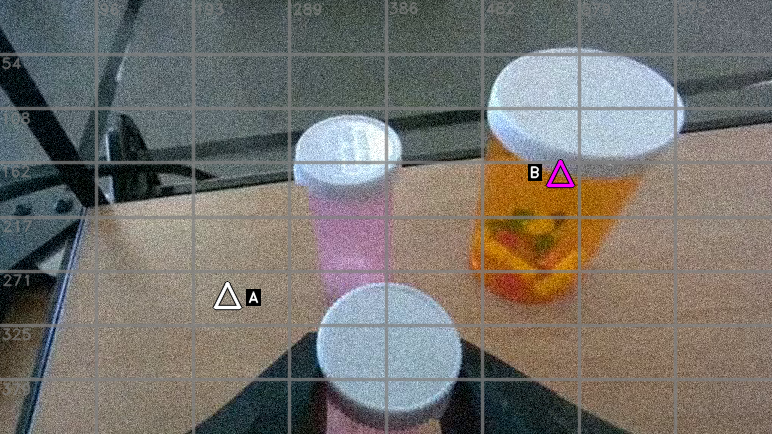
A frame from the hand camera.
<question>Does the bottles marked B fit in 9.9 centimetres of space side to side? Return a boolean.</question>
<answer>True</answer>
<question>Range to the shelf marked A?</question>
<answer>It's 17.5 centimetres away.</answer>
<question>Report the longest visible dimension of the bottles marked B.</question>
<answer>About 7.5 centimetres.</answer>
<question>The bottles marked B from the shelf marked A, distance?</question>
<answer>The distance is about 11.5 centimetres.</answer>
